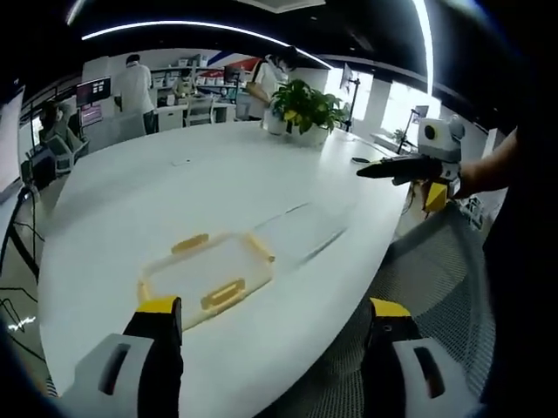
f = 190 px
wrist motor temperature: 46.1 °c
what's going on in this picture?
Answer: a gripper is held over a white table with a clear container with yellowish clips and its clear lid lying on it, with a leafy plant and a few people in an office behind.
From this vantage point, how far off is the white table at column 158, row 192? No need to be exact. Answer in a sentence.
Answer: The depth is 15 inches.
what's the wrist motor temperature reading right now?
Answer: the wrist motor is at 46.1 °c.
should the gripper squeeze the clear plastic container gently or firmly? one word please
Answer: gently
